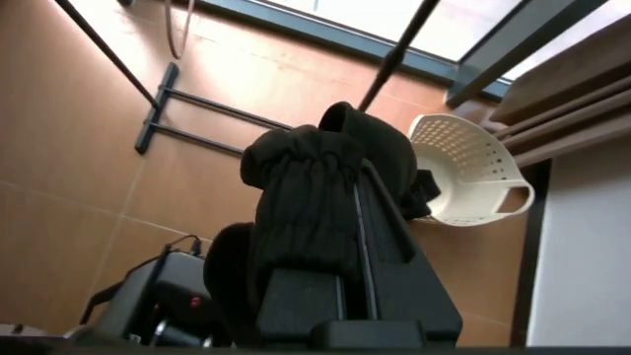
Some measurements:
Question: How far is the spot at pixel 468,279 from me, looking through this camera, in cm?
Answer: 136 cm

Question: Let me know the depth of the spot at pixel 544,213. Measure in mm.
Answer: 1361 mm

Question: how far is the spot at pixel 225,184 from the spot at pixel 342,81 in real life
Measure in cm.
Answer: 69 cm

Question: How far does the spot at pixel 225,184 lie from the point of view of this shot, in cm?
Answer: 130 cm

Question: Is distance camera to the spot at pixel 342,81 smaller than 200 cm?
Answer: Yes

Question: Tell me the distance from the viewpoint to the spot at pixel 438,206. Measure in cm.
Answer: 138 cm

